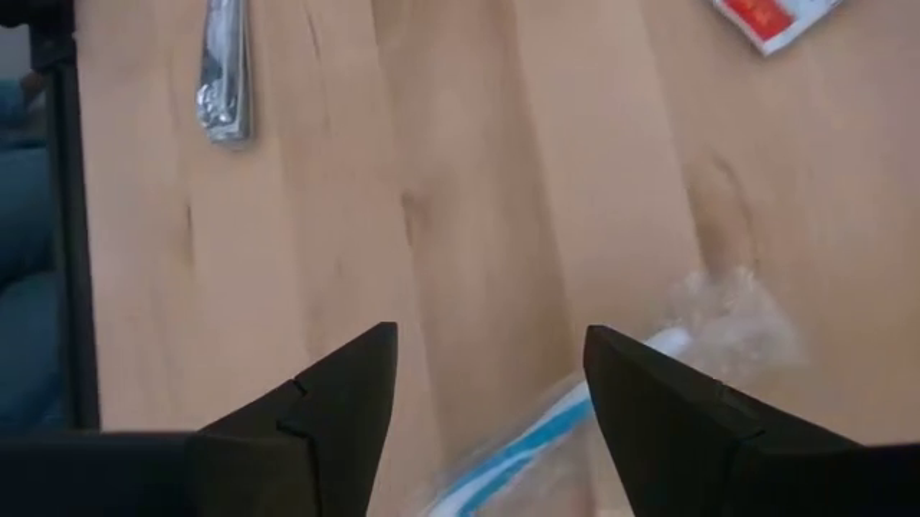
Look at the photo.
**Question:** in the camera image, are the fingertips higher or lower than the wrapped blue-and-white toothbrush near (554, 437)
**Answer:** In the camera image, the fingertips appear higher than the wrapped blue-and-white toothbrush near (554, 437).

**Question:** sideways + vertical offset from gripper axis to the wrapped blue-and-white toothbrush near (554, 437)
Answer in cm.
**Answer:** It's 2.0 cm to the right and 4.6 cm down.

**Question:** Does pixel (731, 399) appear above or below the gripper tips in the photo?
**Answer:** Pixel (731, 399) appears below the gripper tips in the photo.

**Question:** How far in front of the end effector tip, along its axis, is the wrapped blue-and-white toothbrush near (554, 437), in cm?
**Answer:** It's 2.0 cm.

